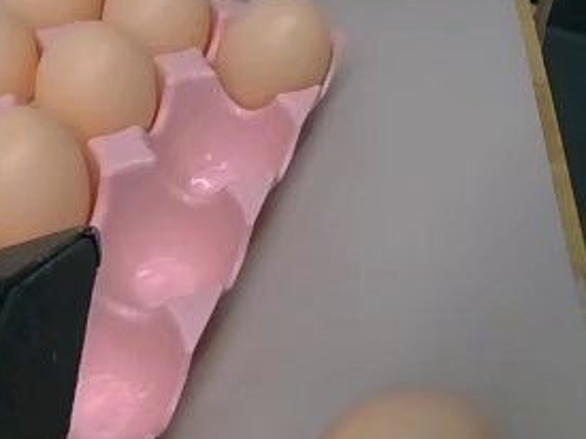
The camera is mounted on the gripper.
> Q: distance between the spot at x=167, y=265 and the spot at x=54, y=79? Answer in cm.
Approximately 6.8 cm.
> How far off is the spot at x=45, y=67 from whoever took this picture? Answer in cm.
Approximately 26.3 cm.
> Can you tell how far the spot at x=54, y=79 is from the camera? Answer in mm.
Approximately 261 mm.
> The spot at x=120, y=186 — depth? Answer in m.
Approximately 0.249 m.
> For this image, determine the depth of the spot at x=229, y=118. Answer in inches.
Approximately 11.3 in.
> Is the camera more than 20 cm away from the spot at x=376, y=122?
Yes.
